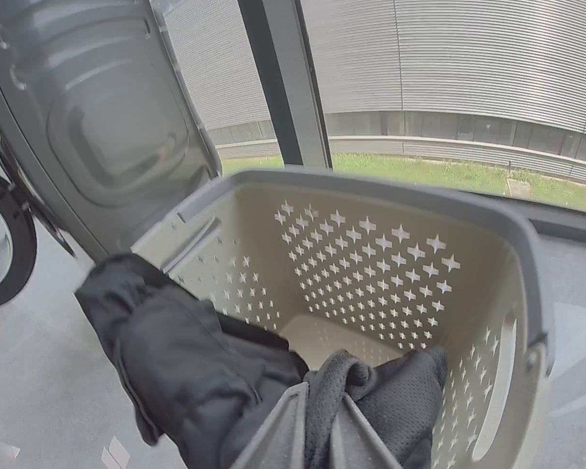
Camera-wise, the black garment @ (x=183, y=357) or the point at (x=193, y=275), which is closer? black garment @ (x=183, y=357)
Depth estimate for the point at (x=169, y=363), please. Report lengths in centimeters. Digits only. 15.5
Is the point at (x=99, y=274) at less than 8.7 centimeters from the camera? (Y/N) N.
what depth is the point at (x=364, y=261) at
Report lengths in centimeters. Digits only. 31.7
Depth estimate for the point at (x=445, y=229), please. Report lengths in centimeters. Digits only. 21.2
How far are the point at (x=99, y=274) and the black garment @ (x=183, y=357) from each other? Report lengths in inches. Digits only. 5.4
